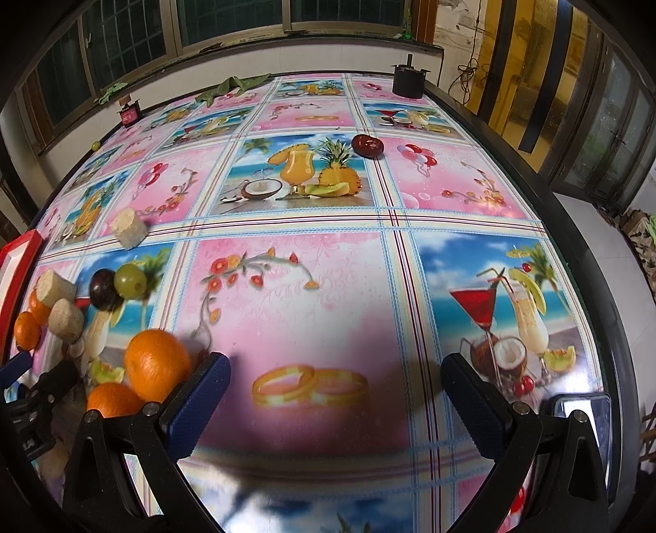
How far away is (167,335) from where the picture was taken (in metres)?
0.094

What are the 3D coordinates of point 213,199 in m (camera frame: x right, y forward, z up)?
(-0.101, 0.183, 0.068)

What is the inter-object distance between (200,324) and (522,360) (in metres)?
0.186

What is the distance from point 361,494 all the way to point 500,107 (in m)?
1.493

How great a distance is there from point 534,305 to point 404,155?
0.180 m

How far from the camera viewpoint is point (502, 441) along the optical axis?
5.2cm

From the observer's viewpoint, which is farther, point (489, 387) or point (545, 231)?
point (545, 231)

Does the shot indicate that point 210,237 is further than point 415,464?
Yes

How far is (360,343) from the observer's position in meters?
0.122

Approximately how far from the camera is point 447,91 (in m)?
1.011

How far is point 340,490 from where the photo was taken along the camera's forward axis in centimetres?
8.2

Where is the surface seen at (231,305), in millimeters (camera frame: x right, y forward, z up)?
(-58, 133, -13)

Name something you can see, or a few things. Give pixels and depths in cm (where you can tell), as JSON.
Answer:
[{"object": "orange", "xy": [157, 365], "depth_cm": 8.3}, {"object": "phone", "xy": [598, 425]}, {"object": "black pot", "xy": [407, 80], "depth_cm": 33.0}, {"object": "red date", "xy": [368, 144], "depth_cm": 20.2}]

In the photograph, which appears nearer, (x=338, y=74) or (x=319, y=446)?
(x=319, y=446)

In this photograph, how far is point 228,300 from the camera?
134 millimetres

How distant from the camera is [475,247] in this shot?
15.7 centimetres

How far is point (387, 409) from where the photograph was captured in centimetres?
10.3

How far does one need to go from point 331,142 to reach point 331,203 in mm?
104
